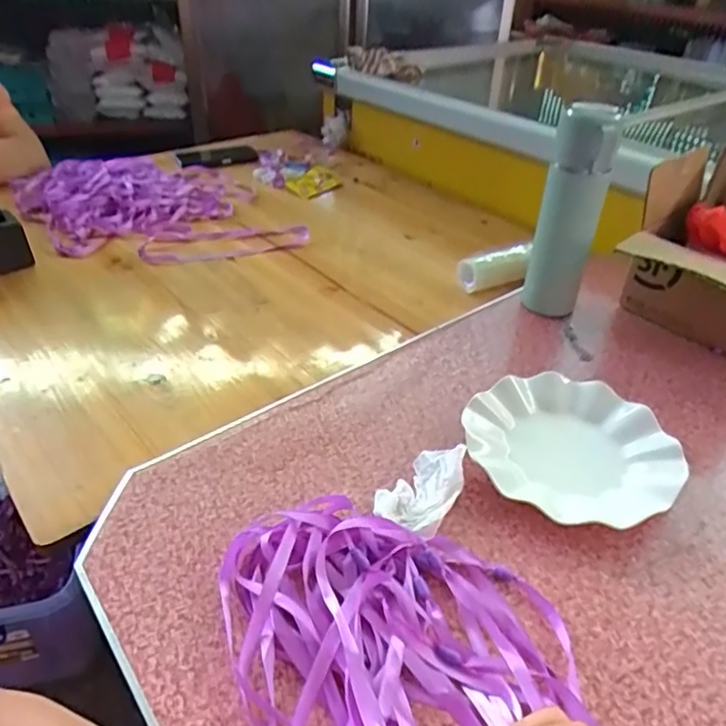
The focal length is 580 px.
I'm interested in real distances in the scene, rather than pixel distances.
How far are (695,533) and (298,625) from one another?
0.324 metres

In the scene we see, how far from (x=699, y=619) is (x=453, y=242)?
2.176 feet

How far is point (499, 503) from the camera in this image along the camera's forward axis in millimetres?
491

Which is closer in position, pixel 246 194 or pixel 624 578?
pixel 624 578

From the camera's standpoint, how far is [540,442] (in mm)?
546

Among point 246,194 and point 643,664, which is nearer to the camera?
point 643,664

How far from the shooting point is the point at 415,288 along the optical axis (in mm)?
983

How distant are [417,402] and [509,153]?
699 millimetres

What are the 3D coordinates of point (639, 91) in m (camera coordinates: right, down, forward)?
(0.889, -0.874, 1.882)

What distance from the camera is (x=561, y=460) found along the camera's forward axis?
0.533m

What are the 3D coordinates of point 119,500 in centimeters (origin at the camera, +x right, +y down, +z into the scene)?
(-20.5, 11.6, 49.1)

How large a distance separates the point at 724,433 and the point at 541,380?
0.178m

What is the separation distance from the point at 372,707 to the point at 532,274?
20.02 inches

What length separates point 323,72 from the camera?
3.593ft

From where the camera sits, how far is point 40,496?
0.533m

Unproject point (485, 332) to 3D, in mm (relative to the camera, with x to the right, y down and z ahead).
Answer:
(145, -36, 690)

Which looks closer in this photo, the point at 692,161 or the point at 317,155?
the point at 692,161

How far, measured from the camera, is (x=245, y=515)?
18.95 inches

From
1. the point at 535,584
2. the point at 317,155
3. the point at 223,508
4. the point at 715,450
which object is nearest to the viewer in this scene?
the point at 535,584

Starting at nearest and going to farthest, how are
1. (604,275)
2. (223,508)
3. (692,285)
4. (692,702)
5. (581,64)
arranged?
1. (692,702)
2. (223,508)
3. (692,285)
4. (604,275)
5. (581,64)

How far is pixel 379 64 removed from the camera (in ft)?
3.696

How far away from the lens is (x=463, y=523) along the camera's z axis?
1.574ft

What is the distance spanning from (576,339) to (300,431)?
344 mm
